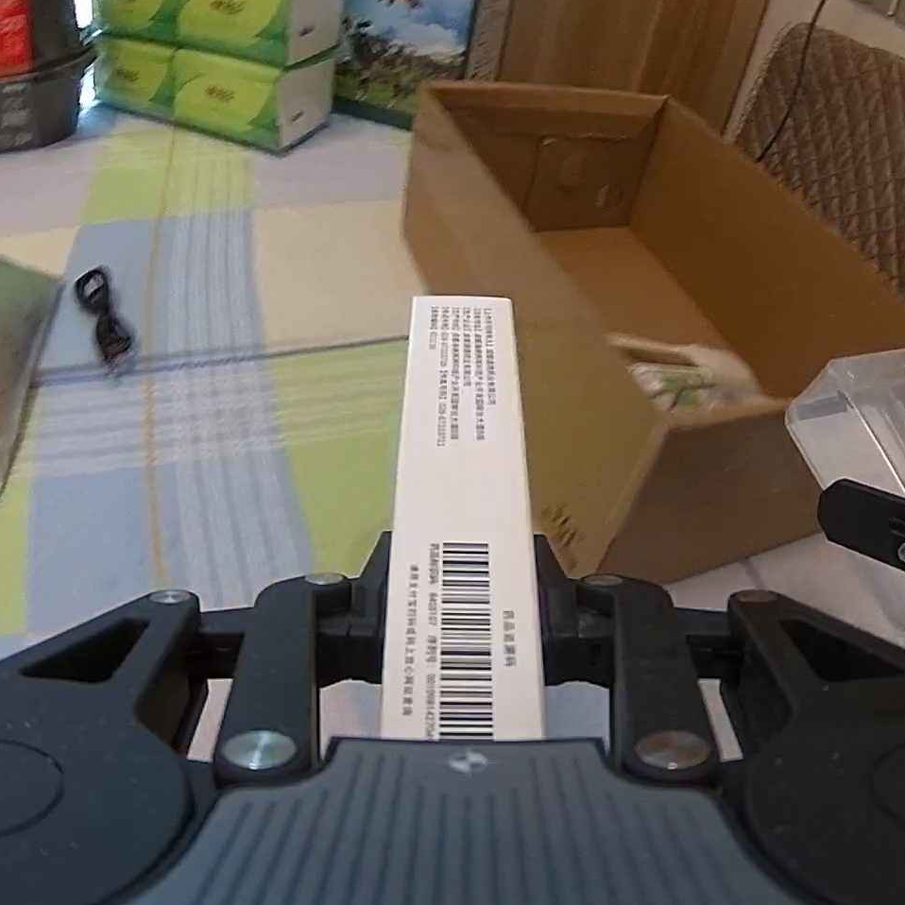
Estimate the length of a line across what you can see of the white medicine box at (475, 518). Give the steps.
Real size ≈ 2.4 cm
Edges: (393, 516), (531, 520)
Apparent size = √((531 - 393)² + (520 - 516)²) = 138 px
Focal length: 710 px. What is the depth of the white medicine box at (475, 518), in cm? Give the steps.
Depth = focal length × real size / apparent size = 710 × 2.4 / 138 = 12.3 cm
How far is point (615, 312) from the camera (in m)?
0.520
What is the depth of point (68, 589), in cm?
28.6
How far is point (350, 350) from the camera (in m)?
0.444
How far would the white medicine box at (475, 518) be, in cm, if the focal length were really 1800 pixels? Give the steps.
Depth = focal length × real size / apparent size = 1800 × 2.4 / 138 = 31.3 cm
